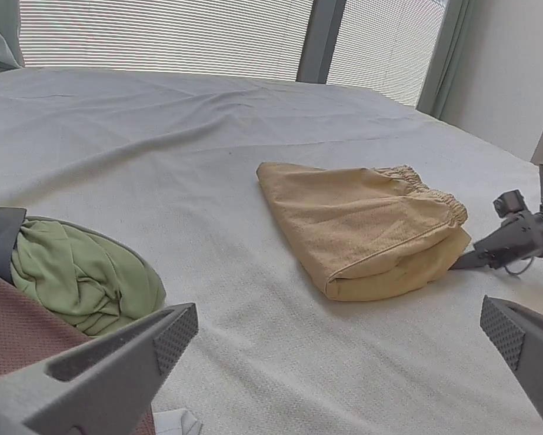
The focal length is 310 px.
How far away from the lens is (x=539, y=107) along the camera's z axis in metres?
1.335

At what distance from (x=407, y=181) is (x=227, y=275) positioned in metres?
0.295

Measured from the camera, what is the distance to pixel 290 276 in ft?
1.058

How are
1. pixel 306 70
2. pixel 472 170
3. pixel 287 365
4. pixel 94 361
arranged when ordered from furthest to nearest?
pixel 306 70 > pixel 472 170 > pixel 287 365 > pixel 94 361

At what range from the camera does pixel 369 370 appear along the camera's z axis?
0.244 m

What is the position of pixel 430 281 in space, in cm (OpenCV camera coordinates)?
(18.6, 8.3, 33.7)

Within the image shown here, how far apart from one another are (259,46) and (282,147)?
36.37 inches

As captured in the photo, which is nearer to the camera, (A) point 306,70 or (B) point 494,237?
(B) point 494,237

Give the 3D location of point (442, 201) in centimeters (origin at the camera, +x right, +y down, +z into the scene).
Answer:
(22.1, -1.4, 35.8)

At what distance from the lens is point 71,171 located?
379mm

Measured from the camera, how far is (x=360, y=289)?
0.297m

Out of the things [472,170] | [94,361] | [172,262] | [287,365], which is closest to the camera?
[94,361]

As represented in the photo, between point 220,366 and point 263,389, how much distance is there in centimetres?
3.7

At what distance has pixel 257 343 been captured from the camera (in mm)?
257

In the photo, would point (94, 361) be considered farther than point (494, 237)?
No

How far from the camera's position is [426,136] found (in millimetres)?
912

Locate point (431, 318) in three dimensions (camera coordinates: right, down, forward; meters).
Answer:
(0.163, 0.113, 0.294)

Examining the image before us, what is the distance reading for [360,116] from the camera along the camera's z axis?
36.87 inches

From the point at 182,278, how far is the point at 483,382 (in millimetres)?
299

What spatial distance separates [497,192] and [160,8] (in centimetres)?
126.1

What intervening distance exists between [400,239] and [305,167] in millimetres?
200

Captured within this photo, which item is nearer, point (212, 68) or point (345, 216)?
point (345, 216)

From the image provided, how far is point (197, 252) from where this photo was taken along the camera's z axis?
33.1cm
